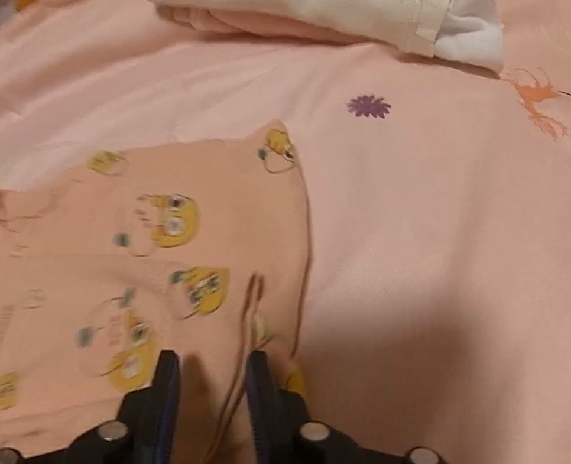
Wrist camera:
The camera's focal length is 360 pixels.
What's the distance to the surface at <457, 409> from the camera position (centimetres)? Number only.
10.3
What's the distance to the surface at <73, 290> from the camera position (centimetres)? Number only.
17.1
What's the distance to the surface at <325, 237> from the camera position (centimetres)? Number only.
15.9
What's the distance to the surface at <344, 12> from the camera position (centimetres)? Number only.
21.5
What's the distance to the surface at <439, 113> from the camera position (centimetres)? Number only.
19.1
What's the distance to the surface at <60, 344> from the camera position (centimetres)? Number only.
15.2
